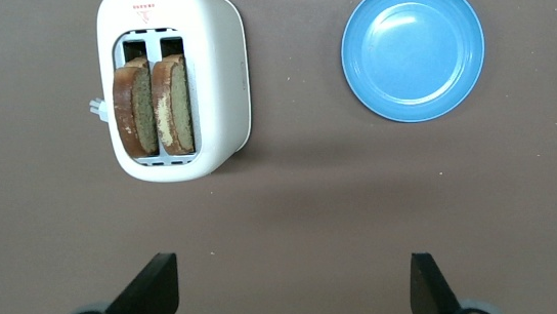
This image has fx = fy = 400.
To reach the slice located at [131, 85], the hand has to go left.
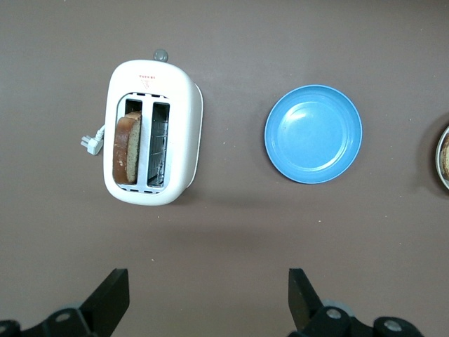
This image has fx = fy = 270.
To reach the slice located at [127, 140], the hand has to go left.
